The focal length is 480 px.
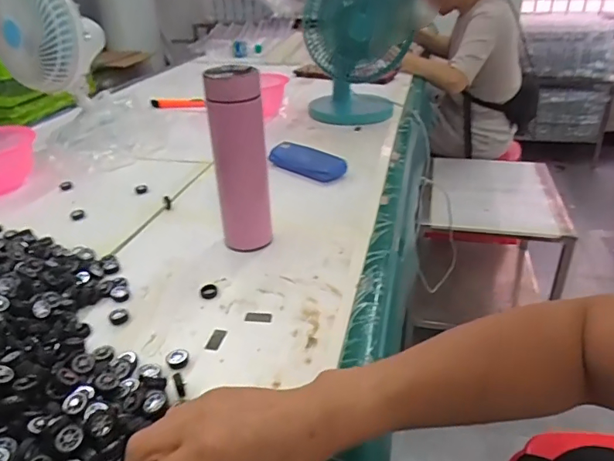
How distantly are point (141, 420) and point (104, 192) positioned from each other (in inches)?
19.81

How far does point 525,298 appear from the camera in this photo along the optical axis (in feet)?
4.766

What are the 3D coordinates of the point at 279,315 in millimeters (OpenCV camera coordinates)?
(-29, 89, 503)

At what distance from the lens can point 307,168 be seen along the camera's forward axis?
805 mm

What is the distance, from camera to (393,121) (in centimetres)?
106.6

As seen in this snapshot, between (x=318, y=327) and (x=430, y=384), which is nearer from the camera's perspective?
(x=430, y=384)

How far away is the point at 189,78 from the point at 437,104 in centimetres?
84.1

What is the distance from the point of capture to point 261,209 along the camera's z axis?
59.9 cm

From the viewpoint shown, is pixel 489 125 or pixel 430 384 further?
pixel 489 125

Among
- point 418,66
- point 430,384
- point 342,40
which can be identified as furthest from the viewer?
point 418,66

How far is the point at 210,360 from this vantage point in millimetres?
453

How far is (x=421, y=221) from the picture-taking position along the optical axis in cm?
125.8

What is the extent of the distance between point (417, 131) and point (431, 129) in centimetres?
63.1

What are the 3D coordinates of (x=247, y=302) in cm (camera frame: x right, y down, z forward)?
(-6.4, 7.8, 52.2)

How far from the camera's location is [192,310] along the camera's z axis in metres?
0.514

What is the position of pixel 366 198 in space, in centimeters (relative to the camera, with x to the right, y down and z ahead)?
(9.4, -5.1, 76.6)

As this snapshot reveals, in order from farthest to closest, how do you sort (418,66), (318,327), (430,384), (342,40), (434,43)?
(434,43) > (418,66) > (342,40) > (318,327) > (430,384)

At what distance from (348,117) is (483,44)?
0.724 metres

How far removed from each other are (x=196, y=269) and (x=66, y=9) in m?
0.602

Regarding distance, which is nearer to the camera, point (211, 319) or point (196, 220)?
point (211, 319)

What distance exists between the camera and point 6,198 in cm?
78.4

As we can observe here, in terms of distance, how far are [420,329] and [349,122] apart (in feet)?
2.310

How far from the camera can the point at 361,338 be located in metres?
0.471
